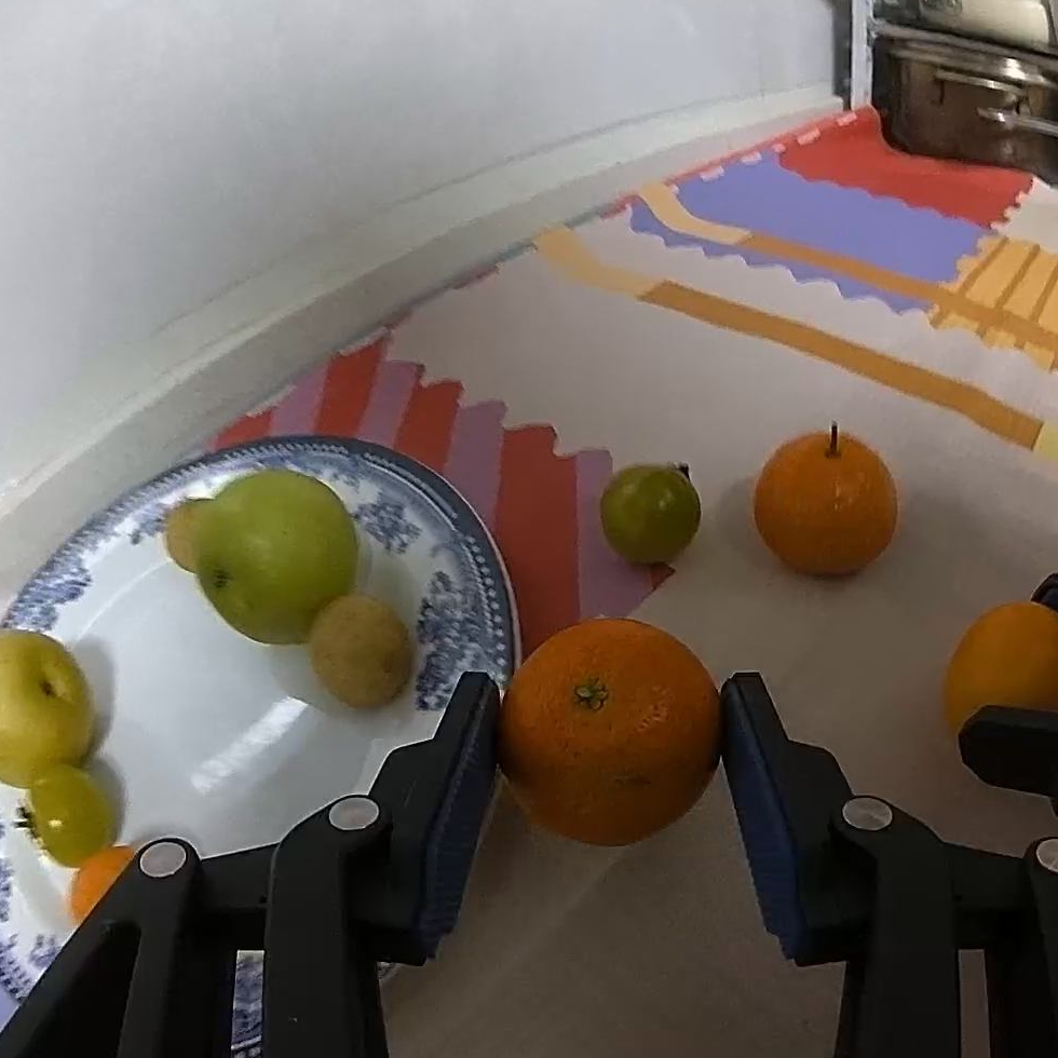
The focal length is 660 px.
> Reading the scene left to right like a line of text, which comes first, the big orange at [609, 730] or the big green apple at [277, 555]?
the big green apple
> Coming at the big green apple at [277, 555] from the same side as the big orange at [609, 730]: is that the right or left in the camera image?
right
> Does the stem at [833, 444] appear somewhere other than right of the photo's centre?
no
> Using clock directions with 12 straight ahead, is the small brown fruit at [361, 652] nearer 3 o'clock or 9 o'clock for someone behind the camera facing the same way?
9 o'clock
> A shout from the camera bounces off each object. Which of the big orange at [609, 730] or the small green fruit at [650, 514] sends its echo back quicker?
the big orange
> If this photo were rotated 180 degrees, which would then sit nearer the top edge, the stem at [833, 444] or the big orange at [609, 730]?
the big orange
